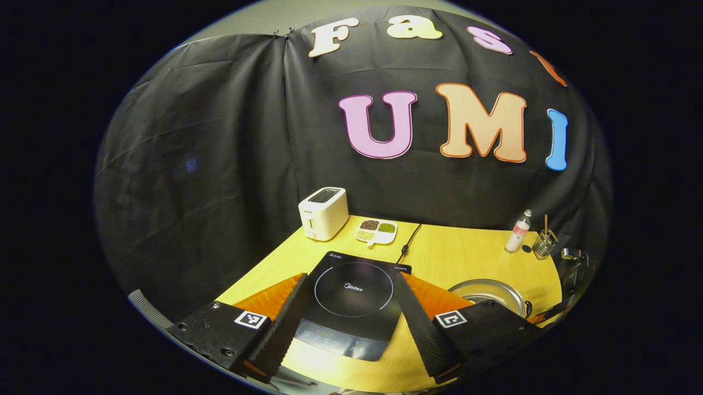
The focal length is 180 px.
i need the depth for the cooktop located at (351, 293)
15.0 inches.
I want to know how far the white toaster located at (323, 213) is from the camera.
24.0 inches.
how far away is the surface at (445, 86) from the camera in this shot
16.2 inches.
